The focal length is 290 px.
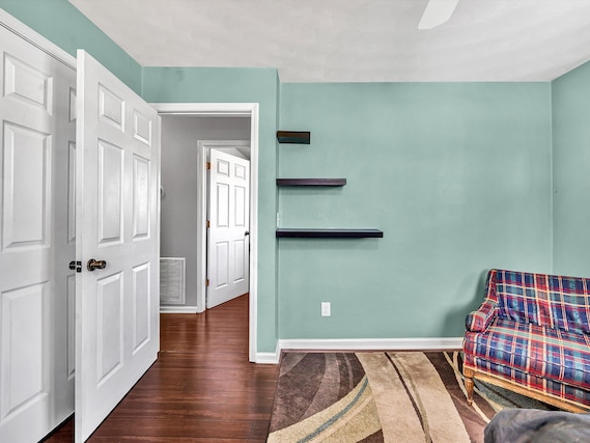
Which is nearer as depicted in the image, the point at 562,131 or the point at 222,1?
the point at 222,1

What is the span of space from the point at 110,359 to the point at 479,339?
2271 mm

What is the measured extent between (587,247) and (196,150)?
3.93m

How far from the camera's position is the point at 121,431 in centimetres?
167

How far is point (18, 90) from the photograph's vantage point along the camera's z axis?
1401mm

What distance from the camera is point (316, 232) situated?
2.41m

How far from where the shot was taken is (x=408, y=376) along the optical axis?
214 cm

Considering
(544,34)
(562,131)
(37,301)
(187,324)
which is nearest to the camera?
(37,301)

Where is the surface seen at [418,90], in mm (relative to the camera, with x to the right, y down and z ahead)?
(1111, -1171, 2585)

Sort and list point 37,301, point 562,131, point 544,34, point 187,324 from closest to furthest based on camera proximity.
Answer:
point 37,301
point 544,34
point 562,131
point 187,324

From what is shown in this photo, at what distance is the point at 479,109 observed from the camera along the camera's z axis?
8.42 ft

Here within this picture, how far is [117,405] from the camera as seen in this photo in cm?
187

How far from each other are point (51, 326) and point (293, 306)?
5.52ft

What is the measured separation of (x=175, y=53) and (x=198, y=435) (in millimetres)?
2519

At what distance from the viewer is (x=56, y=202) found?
5.36ft

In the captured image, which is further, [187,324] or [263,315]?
[187,324]

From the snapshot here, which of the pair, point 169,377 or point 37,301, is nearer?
point 37,301

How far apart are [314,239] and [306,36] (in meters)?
1.55

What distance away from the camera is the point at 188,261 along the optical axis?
3639 millimetres

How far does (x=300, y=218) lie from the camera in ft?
8.69

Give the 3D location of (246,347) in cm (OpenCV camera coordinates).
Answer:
(-44, 114, 268)

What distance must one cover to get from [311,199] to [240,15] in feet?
4.73

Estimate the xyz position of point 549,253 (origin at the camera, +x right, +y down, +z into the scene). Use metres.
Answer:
(2.27, 0.29, 2.54)
